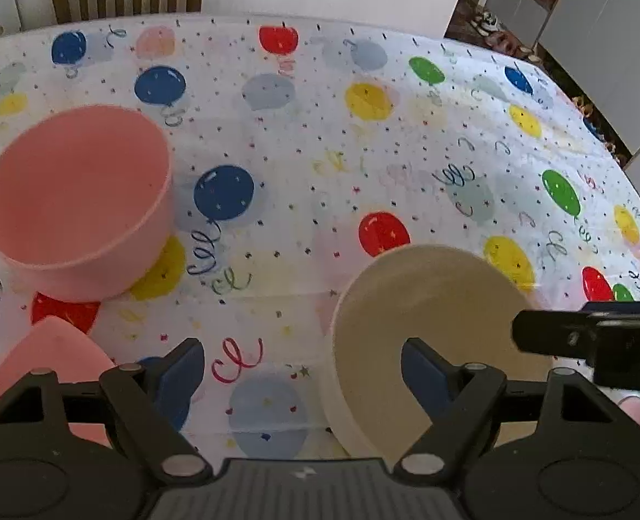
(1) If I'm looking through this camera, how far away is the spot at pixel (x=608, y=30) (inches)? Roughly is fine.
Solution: 59 inches
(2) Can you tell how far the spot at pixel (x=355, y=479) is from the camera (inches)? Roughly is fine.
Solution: 2 inches
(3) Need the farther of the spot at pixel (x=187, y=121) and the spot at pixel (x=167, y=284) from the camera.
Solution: The spot at pixel (x=187, y=121)
